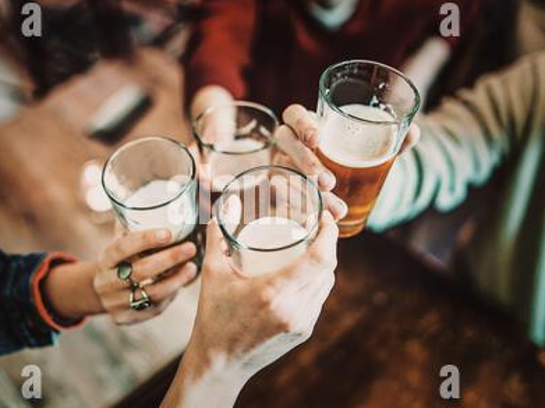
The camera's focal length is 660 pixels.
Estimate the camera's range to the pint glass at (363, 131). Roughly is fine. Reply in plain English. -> I'd estimate 49 centimeters.
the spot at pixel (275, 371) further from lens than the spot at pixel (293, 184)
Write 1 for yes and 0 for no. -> 1
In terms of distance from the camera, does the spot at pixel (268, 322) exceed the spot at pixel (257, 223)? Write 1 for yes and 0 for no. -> 0
